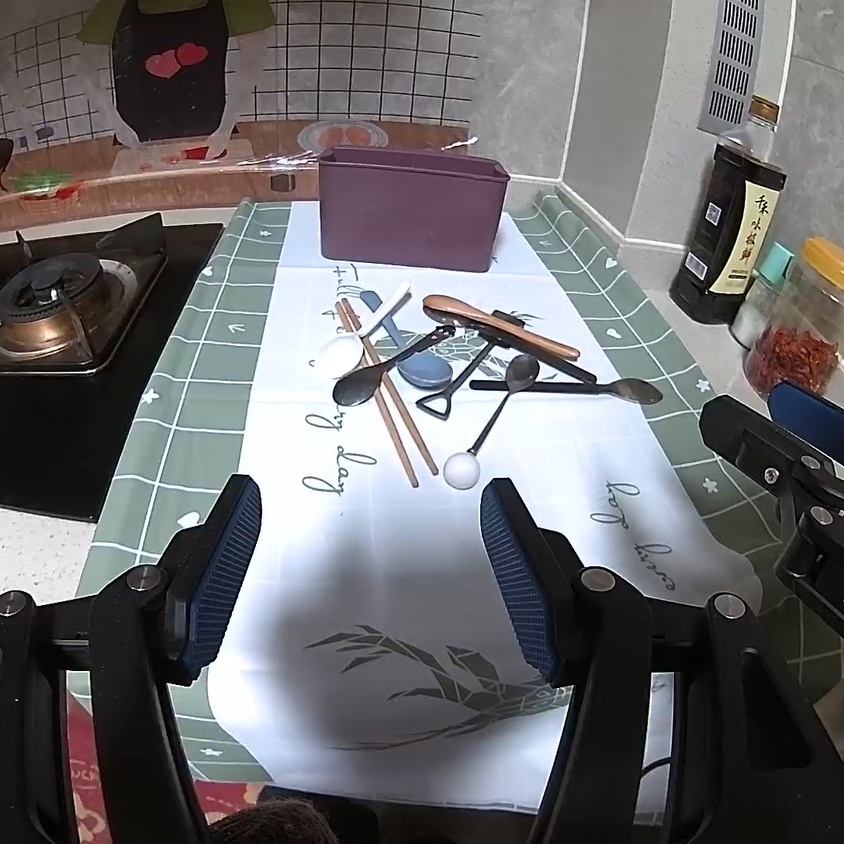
Is the dark brown container at pixel (399,208) small enough across to fit a 7.3 cm opening? Yes or no? Answer: No.
The metal spoon at pixel (459,471) and the cartoon cook decal at pixel (166,22): which one is nearer to the camera? Answer in a sentence. Answer: The metal spoon is closest.
How far does the dark brown container at pixel (399,208) lie from the point of view of this shot? No need to be exact. Tell me briefly. Answer: Depth: 45 cm.
